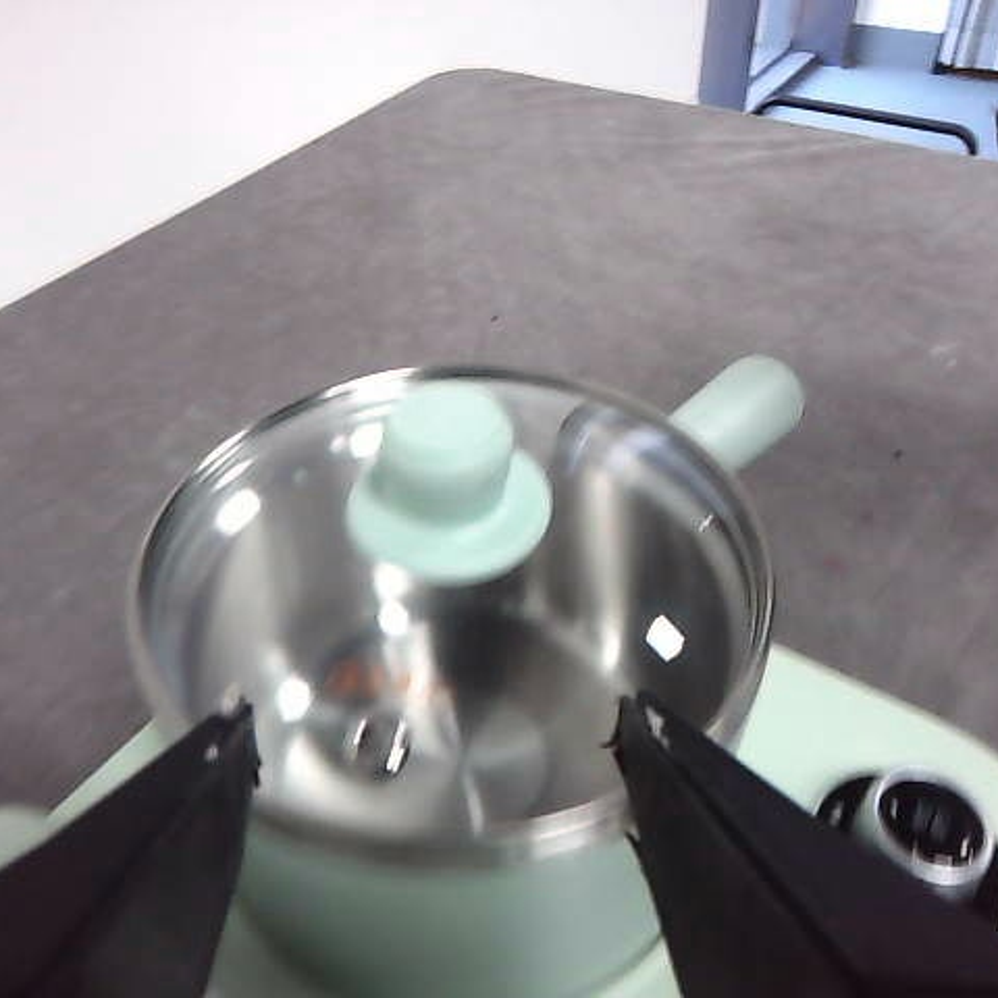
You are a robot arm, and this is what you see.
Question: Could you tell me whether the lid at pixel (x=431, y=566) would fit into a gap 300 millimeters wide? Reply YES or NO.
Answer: YES

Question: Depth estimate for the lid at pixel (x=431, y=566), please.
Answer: 8.5 inches

